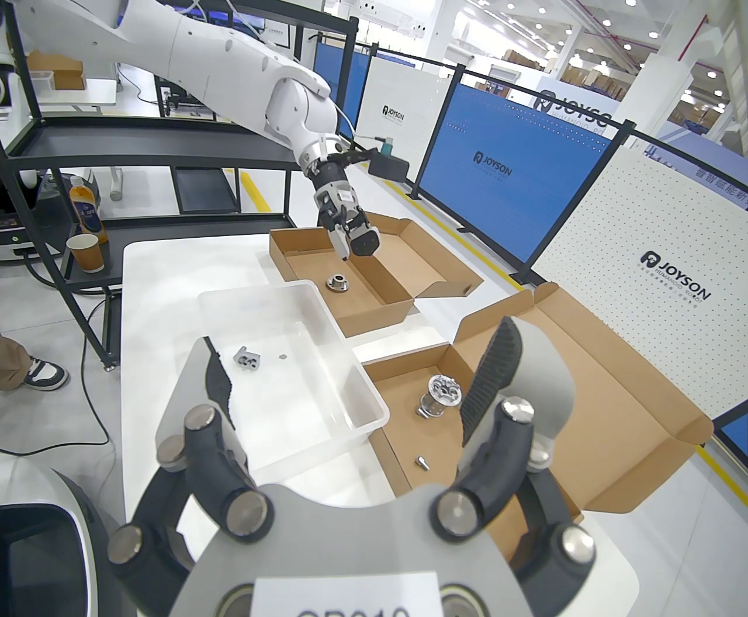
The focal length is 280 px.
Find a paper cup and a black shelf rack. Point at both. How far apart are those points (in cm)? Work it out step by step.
Paper cup: at (82, 251), depth ≈ 74.1 cm
Black shelf rack: at (147, 134), depth ≈ 72.7 cm
Difference in the image plane ≈ 37.6 cm
Depth difference = 74.1 - 72.7 = 1.4 cm
Straight-line distance = sqrt(difference in the image plane^2 + depth difference^2) = sqrt(37.6^2 + 1.4^2) = 37.6 cm
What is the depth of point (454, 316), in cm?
154.5
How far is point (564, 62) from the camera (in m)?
3.815
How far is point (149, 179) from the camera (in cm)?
192.8
